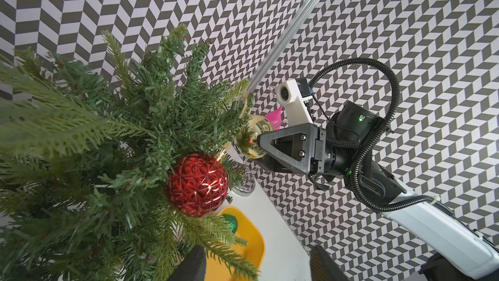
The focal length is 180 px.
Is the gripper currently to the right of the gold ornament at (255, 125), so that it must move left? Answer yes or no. no
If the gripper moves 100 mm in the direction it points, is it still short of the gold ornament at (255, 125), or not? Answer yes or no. yes
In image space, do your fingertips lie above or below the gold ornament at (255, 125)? below
